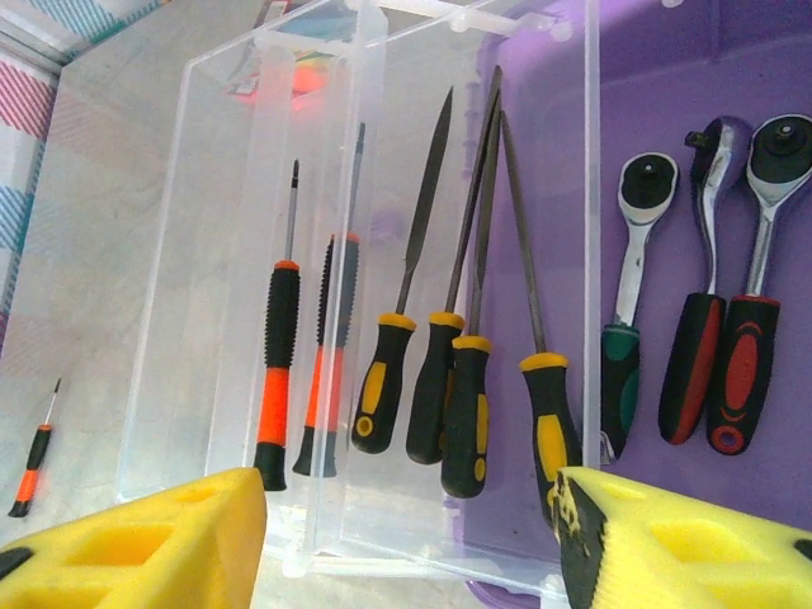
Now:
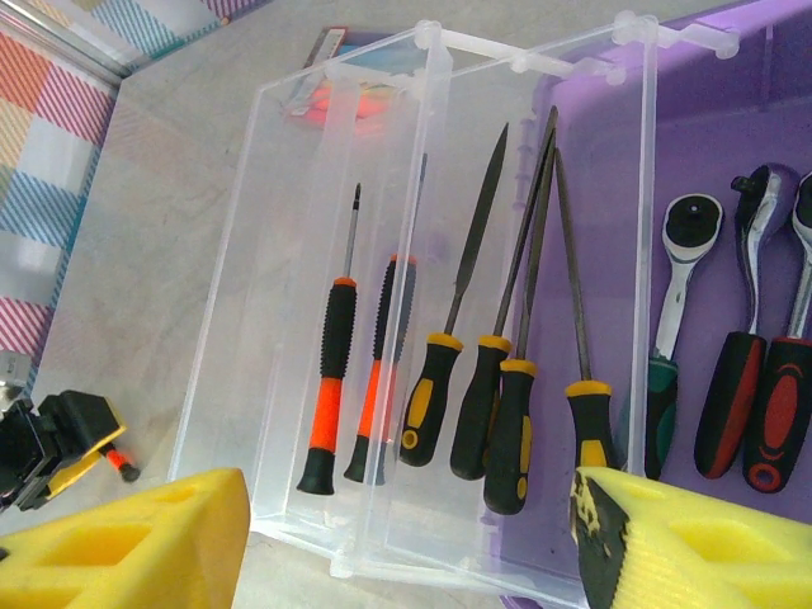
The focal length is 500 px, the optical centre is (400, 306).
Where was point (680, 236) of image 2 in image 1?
[636, 198]
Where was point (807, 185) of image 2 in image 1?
[761, 137]
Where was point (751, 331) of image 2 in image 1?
[710, 291]
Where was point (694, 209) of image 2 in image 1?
[649, 169]
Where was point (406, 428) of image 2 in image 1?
[360, 414]
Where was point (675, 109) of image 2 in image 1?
[627, 65]
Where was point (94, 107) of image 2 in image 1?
[35, 98]
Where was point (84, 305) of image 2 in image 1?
[39, 307]
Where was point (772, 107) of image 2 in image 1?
[723, 57]
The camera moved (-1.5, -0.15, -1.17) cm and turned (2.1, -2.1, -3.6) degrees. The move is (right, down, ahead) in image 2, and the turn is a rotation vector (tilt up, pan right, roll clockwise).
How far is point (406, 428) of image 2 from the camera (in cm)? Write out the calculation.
In image 1: (360, 414)
Lens distortion: small
With the camera's turn undone = (360, 414) rotated by (-2.1, 2.1, 3.6) degrees = (371, 431)
Shift in x = 371 - 406 = -35 px
Pixels from centre = 371 - 400 = -29 px
Depth = (focal length × move right - pixels from centre × move ahead) / shift = (500 × (-1.5) - (-29) × (-1.17)) / (-35) = (-750 - 33.93) / (-35) = -783.93 / (-35) = 22.4 cm
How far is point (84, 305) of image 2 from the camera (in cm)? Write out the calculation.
In image 1: (39, 307)
Lens distortion: small
With the camera's turn undone = (39, 307) rotated by (-2.1, 2.1, 3.6) degrees = (66, 304)
Shift in x = 66 - 84 = -18 px
Pixels from centre = 66 - 400 = -334 px
Depth = (focal length × move right - pixels from centre × move ahead) / shift = (500 × (-1.5) - (-334) × (-1.17)) / (-18) = (-750 - 390.78) / (-18) = -1140.78 / (-18) = 63.4 cm
